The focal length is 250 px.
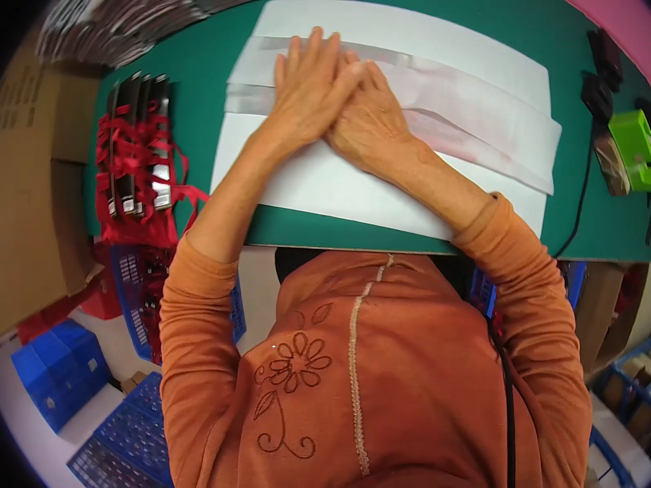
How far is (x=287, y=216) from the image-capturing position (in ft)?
0.972

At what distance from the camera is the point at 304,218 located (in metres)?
0.293

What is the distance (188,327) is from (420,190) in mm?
260

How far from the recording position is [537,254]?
0.182 metres

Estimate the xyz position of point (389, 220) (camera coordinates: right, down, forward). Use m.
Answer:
(0.072, -0.026, 0.275)

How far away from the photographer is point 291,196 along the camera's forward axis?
11.46 inches

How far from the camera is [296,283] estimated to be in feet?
1.300

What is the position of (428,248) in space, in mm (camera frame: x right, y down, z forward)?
(122, 6, 281)

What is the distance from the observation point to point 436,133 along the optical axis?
24.6 centimetres

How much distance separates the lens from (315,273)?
38.7cm

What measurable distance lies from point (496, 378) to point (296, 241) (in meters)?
0.254

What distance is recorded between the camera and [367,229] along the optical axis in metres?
0.285

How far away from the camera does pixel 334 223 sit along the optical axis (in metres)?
0.289

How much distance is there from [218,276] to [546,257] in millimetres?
339

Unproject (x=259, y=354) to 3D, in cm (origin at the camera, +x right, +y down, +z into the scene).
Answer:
(-6.2, 10.2, 21.1)
